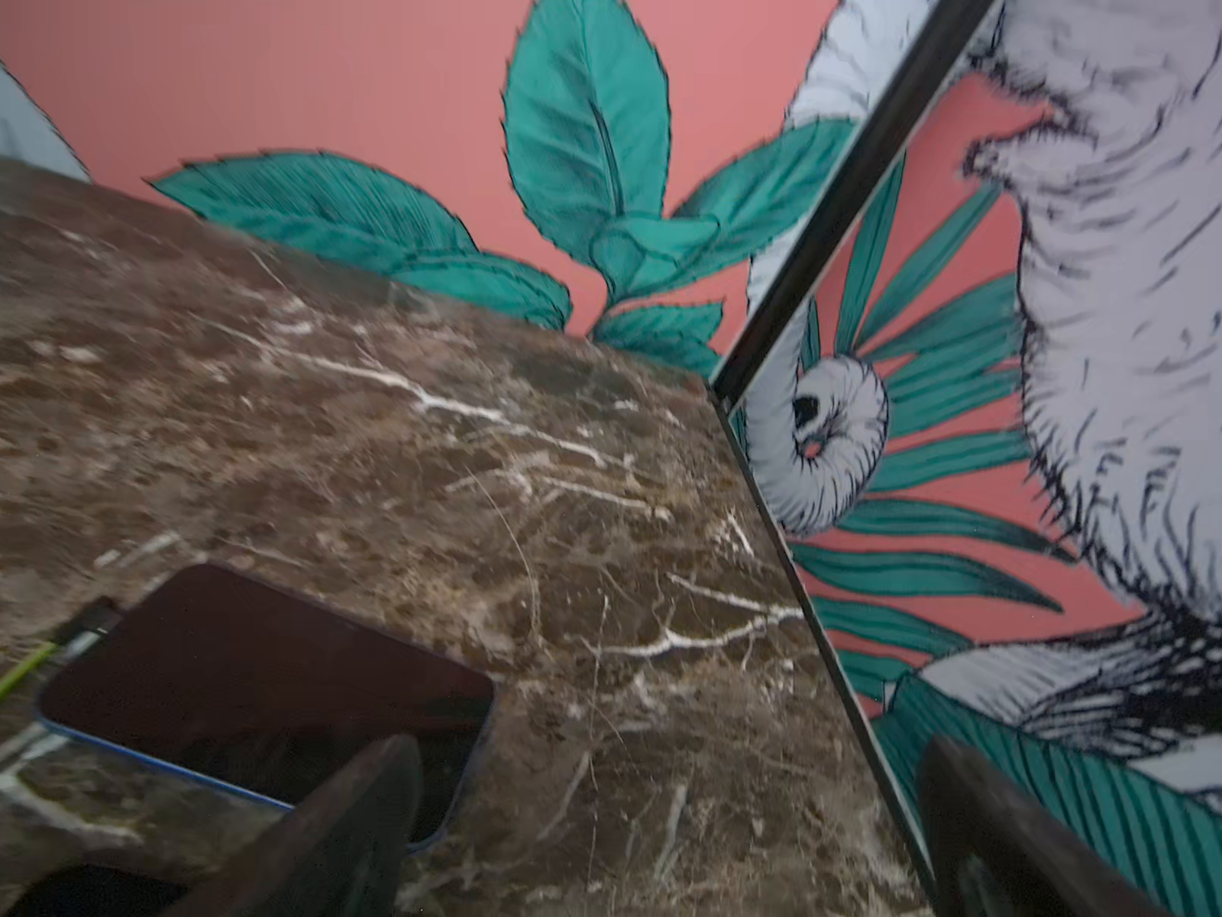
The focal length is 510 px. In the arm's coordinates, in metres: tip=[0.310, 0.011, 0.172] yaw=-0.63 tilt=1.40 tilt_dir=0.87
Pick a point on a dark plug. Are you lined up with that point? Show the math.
Dark plug: pixel (88, 623)
Where the gripper would land, going straight down: below the picture
Error right in the picture ≈ -0.180 m
Error up in the picture ≈ 0.078 m
Picture right, in the arm's axes = (cos(yaw), sin(yaw)) = (cos(-0.63), sin(-0.63)) = (0.808, -0.589)
Picture up, in the arm's axes = (-sin(yaw), cos(yaw)) = (0.589, 0.808)
Move = error right * picture right + error up * picture up = -0.180 * (0.808, -0.589) + 0.078 * (0.589, 0.808) = (-0.099, 0.169) m
Target = tip + move = (0.310, 0.011) + (-0.099, 0.169) = (0.211, 0.180) m
Length of the move = sqrt((-0.099)^2 + 0.169^2) = 0.196 m
Lined up (within 0.02 m)? 0.196 >= 0.02, so no
